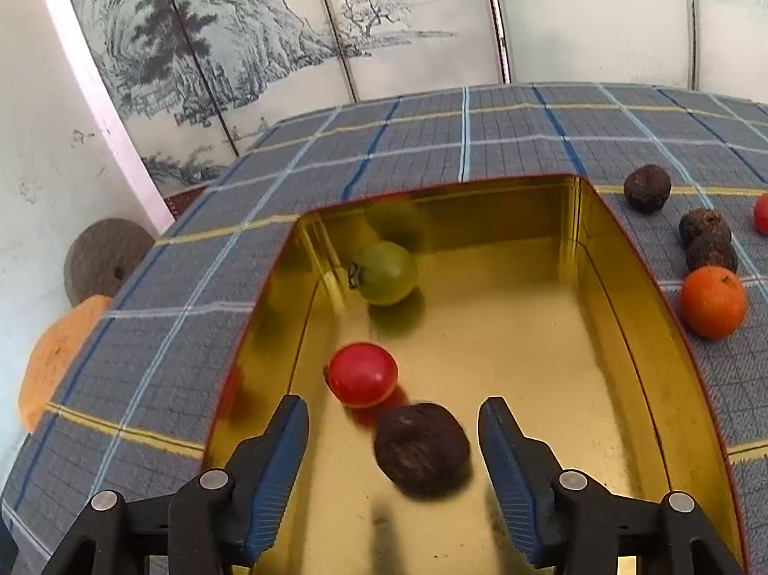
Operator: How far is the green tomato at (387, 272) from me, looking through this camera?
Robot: Looks like 20.6 centimetres.
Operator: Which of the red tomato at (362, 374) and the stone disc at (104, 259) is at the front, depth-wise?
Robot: the red tomato
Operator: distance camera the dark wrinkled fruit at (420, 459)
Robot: 13.6 centimetres from the camera.
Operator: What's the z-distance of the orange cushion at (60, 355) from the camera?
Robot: Approximately 57.4 centimetres.
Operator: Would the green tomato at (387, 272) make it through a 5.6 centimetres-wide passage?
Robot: yep
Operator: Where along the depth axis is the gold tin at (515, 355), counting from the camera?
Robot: About 18.3 centimetres from the camera.
